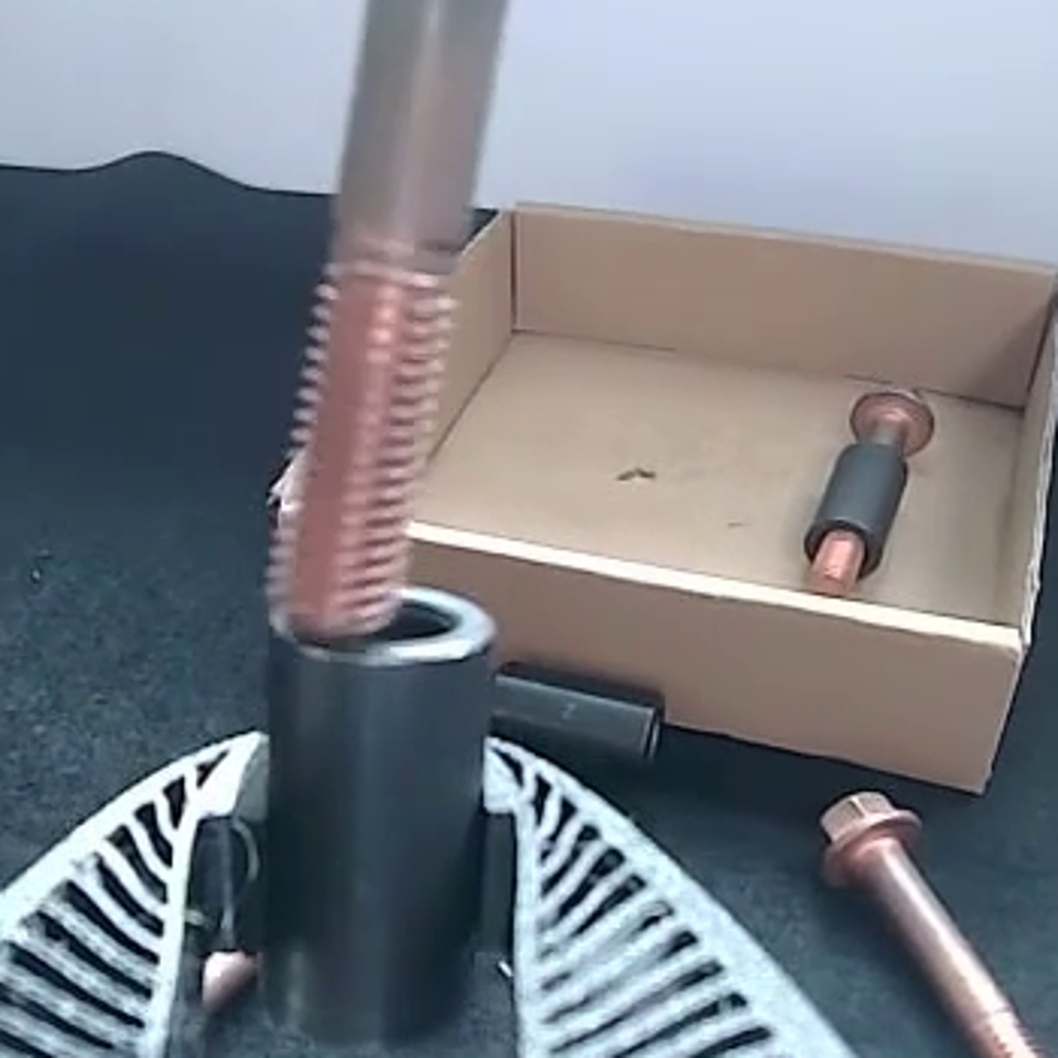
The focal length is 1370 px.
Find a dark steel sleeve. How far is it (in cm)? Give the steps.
Location: (376, 723)
Endpoints: (267, 810), (481, 821)
Span in pixels = sqrt((481 - 267)^2 + (821 - 810)^2) = 214 px
True span ≈ 1.9 cm
Depth = focal length * true span / span in pixels = 1370 * 1.9 / 214 = 12.2 cm
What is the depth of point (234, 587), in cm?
37.9
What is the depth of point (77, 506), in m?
0.421
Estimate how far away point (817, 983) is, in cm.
25.6
